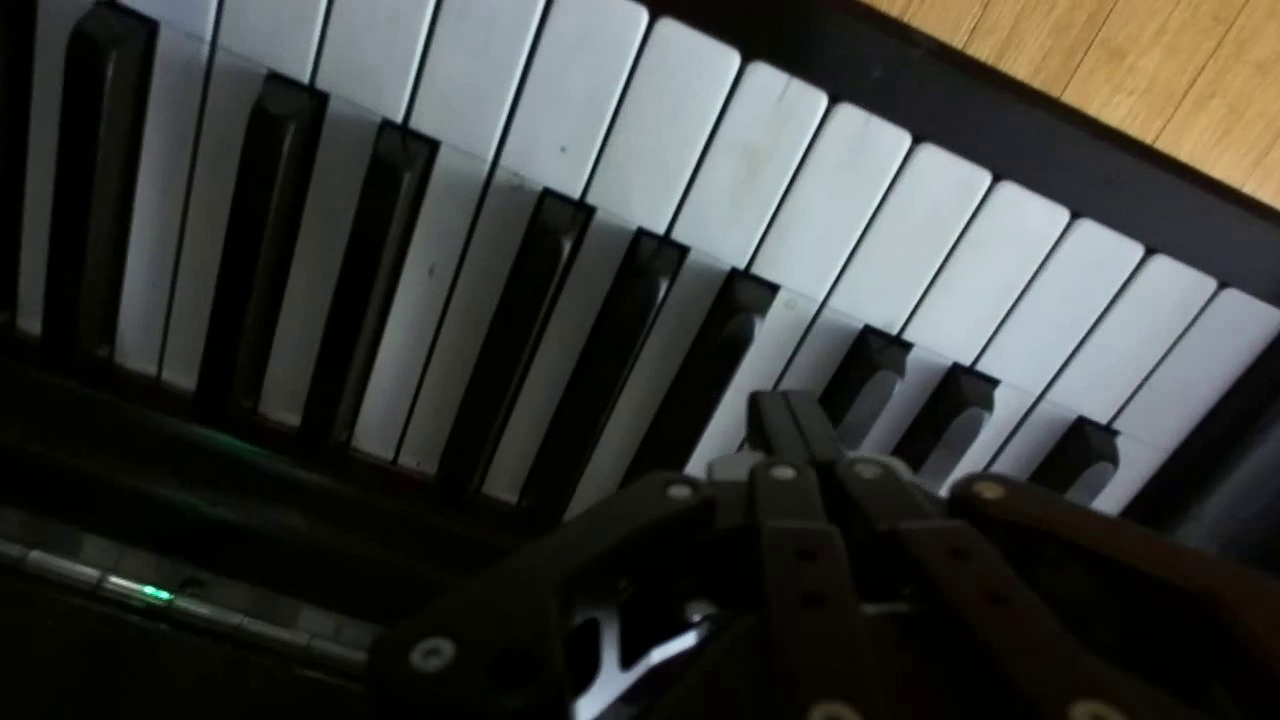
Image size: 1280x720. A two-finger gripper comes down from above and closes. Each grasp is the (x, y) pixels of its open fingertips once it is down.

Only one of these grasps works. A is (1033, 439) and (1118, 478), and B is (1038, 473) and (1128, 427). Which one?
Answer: A

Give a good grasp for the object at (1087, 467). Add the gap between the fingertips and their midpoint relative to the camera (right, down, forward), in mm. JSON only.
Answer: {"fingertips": [[1032, 431], [1126, 479]], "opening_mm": 35, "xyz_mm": [127, 27, 214]}

